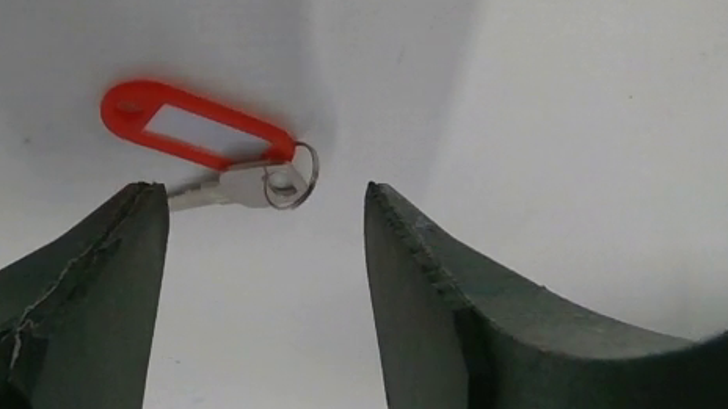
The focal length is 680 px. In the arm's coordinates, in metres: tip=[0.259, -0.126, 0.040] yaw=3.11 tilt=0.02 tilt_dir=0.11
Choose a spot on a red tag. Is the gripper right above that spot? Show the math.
Red tag: at (162, 116)
Where the gripper would land: (266, 131)
Offset right in the picture ≈ -0.025 m
Offset up in the picture ≈ 0.002 m
Picture right, in the arm's axes = (cos(yaw), sin(yaw)) = (cos(3.11), sin(3.11)) = (-1.000, 0.032)
Picture up, in the arm's axes = (-sin(yaw), cos(yaw)) = (-0.032, -1.000)
Move = offset right · picture right + offset up · picture up = -0.025 · (-1.000, 0.032) + 0.002 · (-0.032, -1.000) = (0.025, -0.003) m
Target = tip + move = (0.259, -0.126) + (0.025, -0.003) = (0.284, -0.129) m
Length of the move = √(0.025² + (-0.003)²) = 0.025 m
Lined up (within 0.02 m)? 0.025 ≥ 0.02, so no
